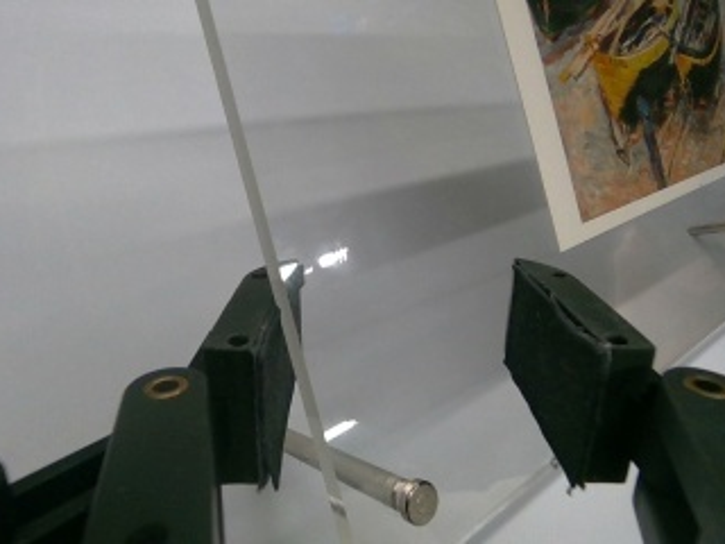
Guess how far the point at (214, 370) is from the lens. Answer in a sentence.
It's roughly 7.3 centimetres from the lens.

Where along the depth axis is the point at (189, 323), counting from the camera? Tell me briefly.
About 15.5 centimetres from the camera.

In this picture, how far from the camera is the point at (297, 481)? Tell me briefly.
13.4 centimetres or so.

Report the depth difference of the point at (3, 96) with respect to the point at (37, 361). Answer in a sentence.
The point at (3, 96) is 5.4 centimetres farther back.

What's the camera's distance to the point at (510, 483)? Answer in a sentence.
Its depth is about 16.3 centimetres.

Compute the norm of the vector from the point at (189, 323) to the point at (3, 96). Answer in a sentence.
My estimate is 12.4 centimetres.

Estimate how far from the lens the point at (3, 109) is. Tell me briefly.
Estimated at 18.2 centimetres.

